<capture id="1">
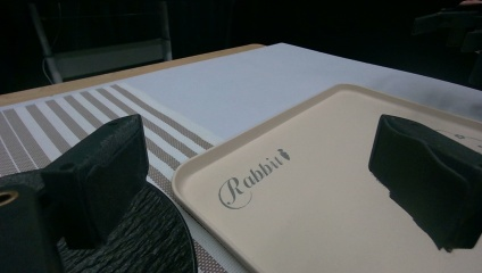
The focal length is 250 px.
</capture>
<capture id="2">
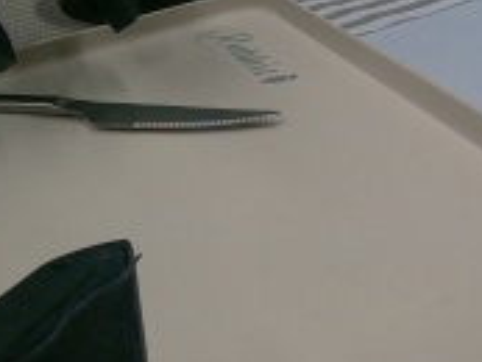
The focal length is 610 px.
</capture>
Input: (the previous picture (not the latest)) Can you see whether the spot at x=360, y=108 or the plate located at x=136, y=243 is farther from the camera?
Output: the spot at x=360, y=108
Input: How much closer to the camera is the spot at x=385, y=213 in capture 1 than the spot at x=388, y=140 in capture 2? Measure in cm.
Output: 6.1 cm
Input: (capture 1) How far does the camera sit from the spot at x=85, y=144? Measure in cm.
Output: 6.8 cm
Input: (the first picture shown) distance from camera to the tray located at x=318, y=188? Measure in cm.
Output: 23.3 cm
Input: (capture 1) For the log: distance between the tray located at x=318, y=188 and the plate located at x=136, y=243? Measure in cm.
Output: 16.1 cm
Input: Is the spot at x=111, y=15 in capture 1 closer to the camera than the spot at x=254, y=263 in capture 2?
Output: no
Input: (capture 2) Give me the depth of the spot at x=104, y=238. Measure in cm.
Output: 25.6 cm
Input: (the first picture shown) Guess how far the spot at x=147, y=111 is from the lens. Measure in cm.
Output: 33.9 cm
